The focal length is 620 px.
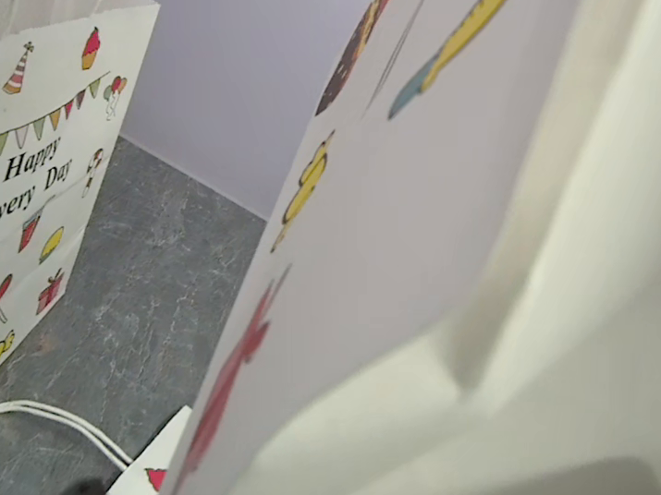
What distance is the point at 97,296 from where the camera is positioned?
1.934 ft

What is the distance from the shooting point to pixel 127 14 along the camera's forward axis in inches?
16.21

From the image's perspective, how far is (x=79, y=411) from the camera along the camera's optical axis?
505 mm

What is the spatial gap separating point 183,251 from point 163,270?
41 mm

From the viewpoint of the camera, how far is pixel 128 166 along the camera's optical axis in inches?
29.57

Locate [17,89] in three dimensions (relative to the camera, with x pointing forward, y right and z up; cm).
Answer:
(34.7, -17.0, 8.3)

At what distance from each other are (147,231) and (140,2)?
0.960 feet

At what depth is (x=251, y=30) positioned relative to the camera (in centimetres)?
72.5

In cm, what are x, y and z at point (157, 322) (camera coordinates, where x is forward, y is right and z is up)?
(59.9, -15.5, -6.1)

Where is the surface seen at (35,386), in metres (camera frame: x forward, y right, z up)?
(0.505, -0.220, -0.094)

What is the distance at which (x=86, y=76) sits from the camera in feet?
1.335

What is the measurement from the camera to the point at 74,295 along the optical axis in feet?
1.906

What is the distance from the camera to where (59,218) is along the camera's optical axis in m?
0.475

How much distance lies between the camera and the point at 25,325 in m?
0.520
